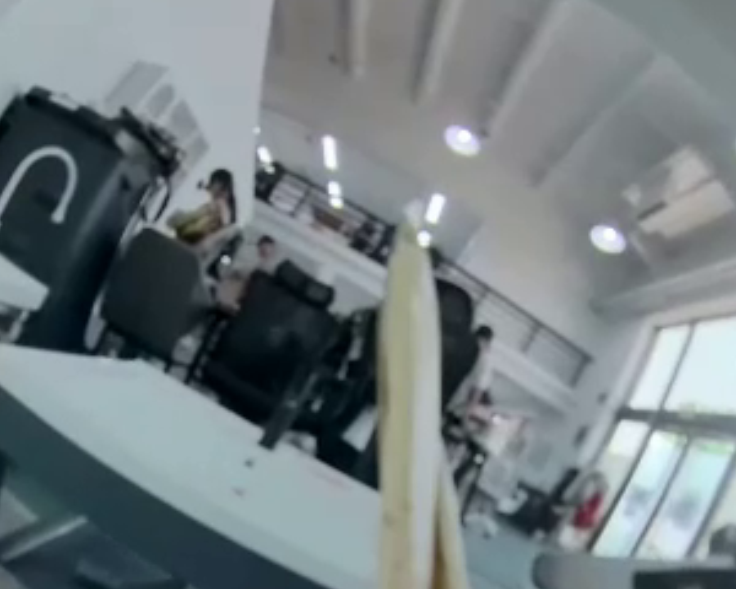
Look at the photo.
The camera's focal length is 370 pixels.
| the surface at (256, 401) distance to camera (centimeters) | 128.0 |
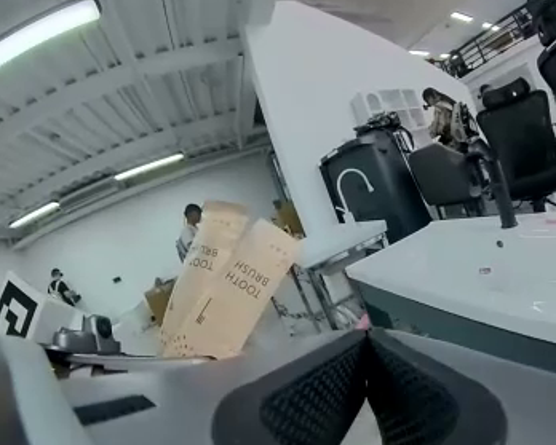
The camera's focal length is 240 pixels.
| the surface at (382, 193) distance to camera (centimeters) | 144.0 |
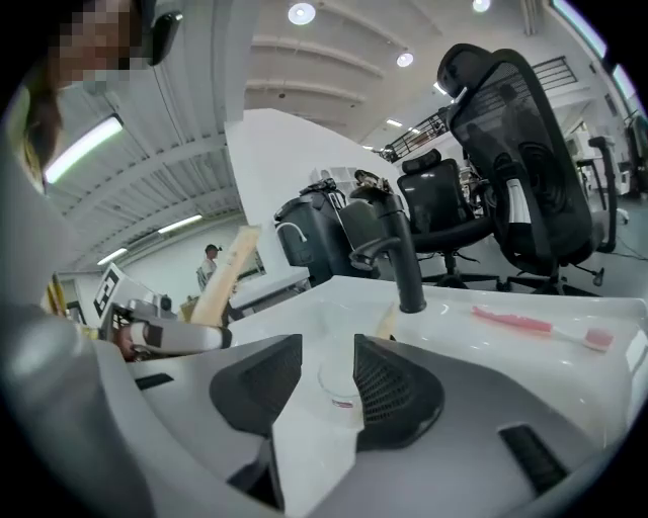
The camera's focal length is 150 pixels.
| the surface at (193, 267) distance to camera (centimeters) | 342.7 |
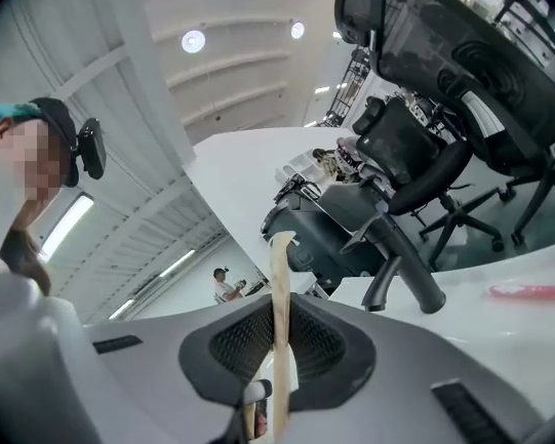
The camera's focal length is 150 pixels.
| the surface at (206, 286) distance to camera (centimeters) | 407.4 |
